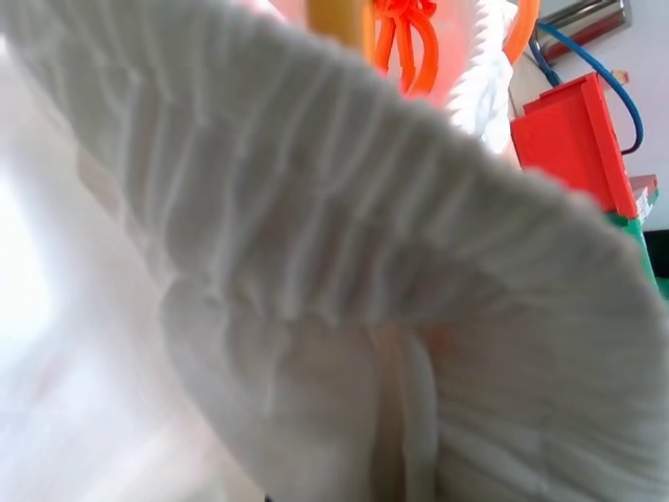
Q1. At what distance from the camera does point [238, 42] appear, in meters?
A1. 0.091 m from the camera.

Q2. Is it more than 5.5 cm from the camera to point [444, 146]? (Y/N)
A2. Y

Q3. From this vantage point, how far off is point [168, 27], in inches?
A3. Estimated at 3.7 in.

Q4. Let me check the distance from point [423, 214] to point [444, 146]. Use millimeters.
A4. Straight line: 15 mm.

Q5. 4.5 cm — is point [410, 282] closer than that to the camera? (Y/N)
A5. N

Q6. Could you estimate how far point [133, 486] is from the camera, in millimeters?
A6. About 109 mm.

